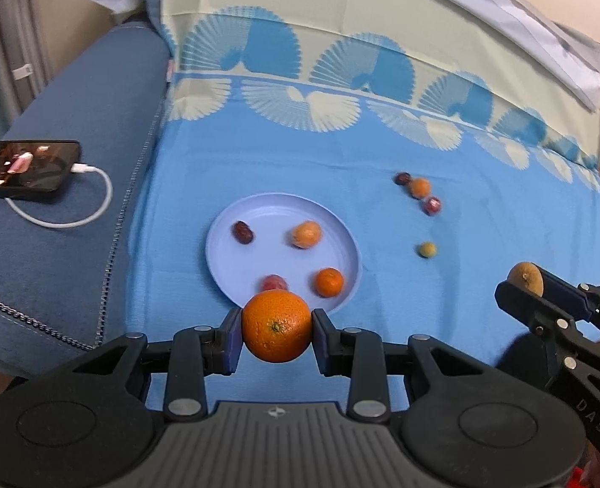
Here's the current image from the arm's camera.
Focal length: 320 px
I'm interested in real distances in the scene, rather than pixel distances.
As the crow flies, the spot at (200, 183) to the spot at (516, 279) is 43.6 cm.
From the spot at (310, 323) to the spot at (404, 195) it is 46.3 cm.
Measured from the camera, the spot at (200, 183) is 46.5 cm away.
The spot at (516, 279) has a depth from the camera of 15.1 cm.
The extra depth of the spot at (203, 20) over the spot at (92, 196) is 24.2 cm.
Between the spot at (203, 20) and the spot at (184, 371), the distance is 66.9 cm.
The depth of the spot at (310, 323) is 13.4 cm.
